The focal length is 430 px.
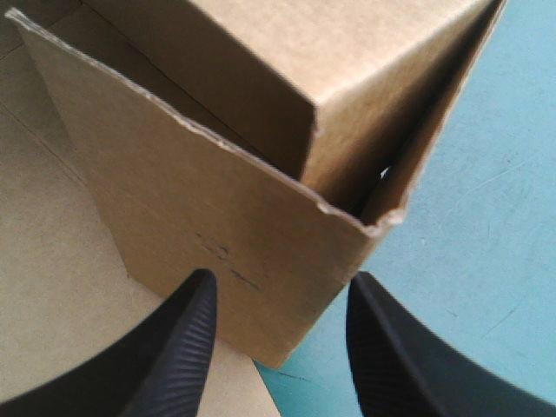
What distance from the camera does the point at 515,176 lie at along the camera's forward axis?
0.308 meters

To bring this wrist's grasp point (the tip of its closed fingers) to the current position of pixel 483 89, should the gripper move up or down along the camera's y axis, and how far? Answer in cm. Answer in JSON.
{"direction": "up", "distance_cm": 10.9}

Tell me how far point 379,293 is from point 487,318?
206mm

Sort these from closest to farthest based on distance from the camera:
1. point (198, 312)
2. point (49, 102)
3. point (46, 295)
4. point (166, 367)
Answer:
point (166, 367), point (198, 312), point (46, 295), point (49, 102)

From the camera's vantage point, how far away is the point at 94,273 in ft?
0.889

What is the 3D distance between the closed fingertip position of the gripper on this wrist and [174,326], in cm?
4.2

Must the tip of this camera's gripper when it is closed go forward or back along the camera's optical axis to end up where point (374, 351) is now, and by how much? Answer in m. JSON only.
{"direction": "back", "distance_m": 0.029}

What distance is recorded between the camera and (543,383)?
0.258 meters

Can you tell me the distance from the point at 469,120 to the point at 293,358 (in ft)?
0.703

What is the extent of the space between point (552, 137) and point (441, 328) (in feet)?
0.557

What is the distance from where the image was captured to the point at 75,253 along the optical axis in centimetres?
27.5

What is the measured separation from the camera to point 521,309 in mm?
274

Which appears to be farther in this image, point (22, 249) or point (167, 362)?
point (22, 249)

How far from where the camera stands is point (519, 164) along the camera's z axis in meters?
0.312

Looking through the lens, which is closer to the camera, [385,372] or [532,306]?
[385,372]

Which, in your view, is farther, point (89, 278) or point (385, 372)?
point (89, 278)

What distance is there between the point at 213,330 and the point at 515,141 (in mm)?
289

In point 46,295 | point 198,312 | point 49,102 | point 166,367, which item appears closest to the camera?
point 166,367

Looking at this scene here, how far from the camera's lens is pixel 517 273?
0.282 m

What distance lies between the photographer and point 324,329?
26.2 centimetres

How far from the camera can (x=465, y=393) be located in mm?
66

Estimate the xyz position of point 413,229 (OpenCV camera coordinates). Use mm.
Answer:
(92, 28, 290)

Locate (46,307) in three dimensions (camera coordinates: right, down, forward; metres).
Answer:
(-0.140, 0.072, 0.262)

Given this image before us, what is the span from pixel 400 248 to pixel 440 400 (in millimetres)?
229

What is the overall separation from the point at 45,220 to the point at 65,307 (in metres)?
0.059

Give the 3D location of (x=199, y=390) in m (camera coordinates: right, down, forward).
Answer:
(-0.019, 0.049, 0.104)

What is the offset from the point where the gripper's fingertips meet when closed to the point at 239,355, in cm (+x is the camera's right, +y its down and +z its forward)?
(-2.4, 6.7, 13.3)
